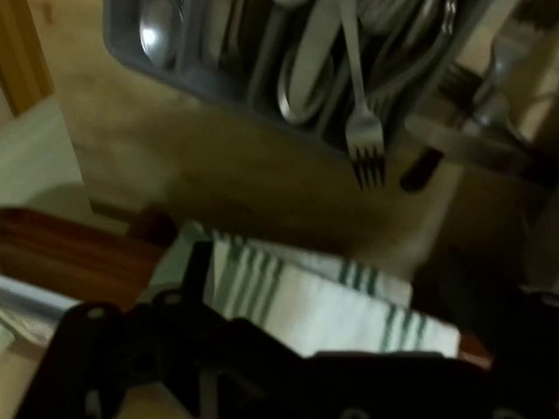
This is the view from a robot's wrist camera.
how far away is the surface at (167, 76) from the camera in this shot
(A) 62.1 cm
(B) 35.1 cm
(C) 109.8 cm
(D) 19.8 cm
B
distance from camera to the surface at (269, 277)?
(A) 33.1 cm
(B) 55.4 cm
A
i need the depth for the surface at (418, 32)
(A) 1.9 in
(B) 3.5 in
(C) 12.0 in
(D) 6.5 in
C
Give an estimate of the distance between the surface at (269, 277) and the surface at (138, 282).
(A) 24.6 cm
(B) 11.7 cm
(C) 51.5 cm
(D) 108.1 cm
B
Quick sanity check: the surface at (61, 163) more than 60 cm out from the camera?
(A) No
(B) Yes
B
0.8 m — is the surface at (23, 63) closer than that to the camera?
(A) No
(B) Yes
A
